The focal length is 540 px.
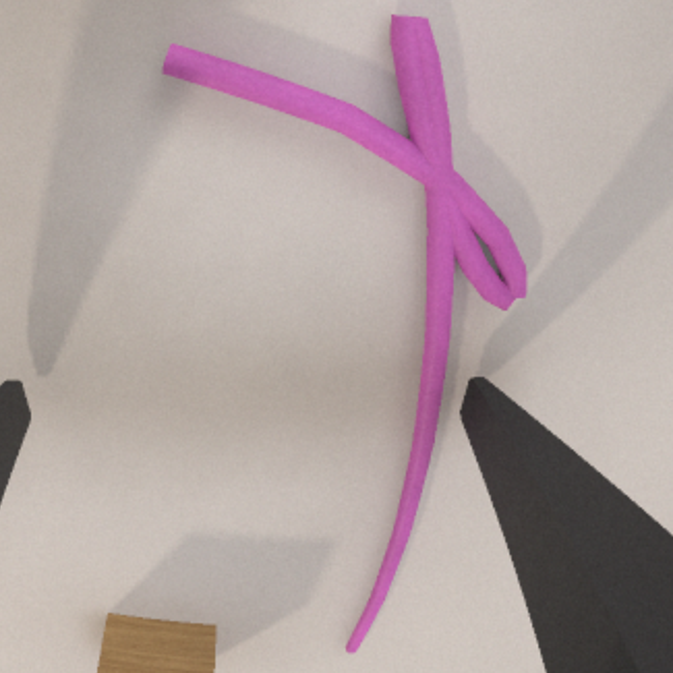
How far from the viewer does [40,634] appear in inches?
8.13

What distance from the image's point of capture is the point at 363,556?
0.588 ft

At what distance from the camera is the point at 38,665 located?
0.765 ft

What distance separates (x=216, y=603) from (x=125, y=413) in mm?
105

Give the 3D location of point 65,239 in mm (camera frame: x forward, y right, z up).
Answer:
(100, -56, 19)

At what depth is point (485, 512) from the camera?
175mm

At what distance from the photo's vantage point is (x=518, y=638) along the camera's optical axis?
26.0 centimetres

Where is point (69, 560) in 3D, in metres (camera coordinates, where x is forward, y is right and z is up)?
(0.167, -0.091, -0.084)

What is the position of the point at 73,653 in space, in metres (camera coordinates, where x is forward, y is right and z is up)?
(0.220, -0.122, -0.166)

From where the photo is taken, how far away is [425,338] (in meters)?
0.124

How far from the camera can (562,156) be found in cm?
10.6

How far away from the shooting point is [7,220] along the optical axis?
0.095 m

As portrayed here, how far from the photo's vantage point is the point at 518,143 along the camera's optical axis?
0.103m
